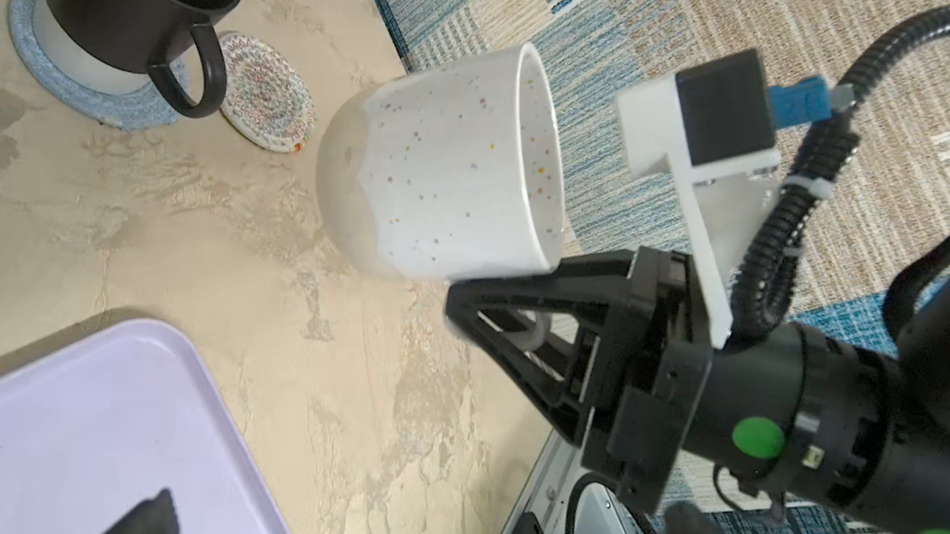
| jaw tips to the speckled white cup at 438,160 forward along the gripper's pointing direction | 4.6 in |
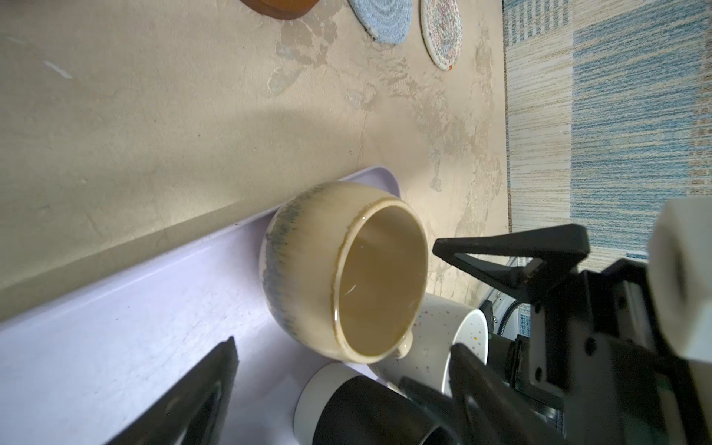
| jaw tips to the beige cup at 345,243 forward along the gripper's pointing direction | 1.4 in |
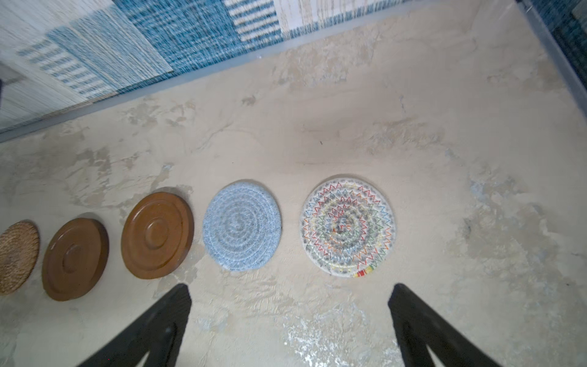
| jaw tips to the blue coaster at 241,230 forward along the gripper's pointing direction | 5.8 in |
